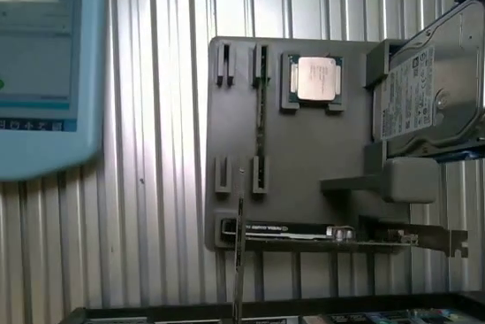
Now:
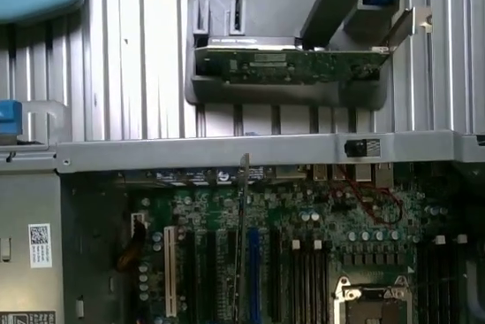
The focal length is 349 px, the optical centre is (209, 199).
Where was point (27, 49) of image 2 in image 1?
[39, 192]
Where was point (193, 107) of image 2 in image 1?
[213, 253]
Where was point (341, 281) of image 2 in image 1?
out of view
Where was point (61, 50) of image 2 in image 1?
[75, 192]
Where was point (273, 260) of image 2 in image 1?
out of view
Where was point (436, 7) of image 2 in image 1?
hidden
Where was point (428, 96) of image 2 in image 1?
hidden
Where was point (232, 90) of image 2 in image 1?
[253, 241]
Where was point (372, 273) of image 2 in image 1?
out of view
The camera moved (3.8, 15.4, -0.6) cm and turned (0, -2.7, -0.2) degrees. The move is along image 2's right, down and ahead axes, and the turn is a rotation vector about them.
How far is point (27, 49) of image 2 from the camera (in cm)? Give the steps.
In image 1: (39, 192)
Lens distortion: small
With the camera's turn undone = (39, 192) rotated by (0, 2.7, 0.2) degrees = (59, 192)
Disparity in y = 192 - 49 = 143 px
Pixels from centre = 192 - 199 = -7 px
Depth = (focal length * move down - pixels from centre * move ahead) / disparity = (349 * 15.4 - (-7) * (-0.6)) / 143 = (5374.6 - 4.2) / 143 = 5370.4 / 143 = 37.6 cm
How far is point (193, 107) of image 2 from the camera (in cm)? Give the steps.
In image 1: (213, 253)
Lens distortion: small
With the camera's turn undone = (213, 253) rotated by (0, 2.7, 0.2) degrees = (229, 253)
Disparity in y = 253 - 107 = 146 px
Pixels from centre = 253 - 199 = 54 px
Depth = (focal length * move down - pixels from centre * move ahead) / disparity = (349 * 15.4 - 54 * (-0.6)) / 146 = (5374.6 - (-32.4)) / 146 = 5407 / 146 = 37.0 cm
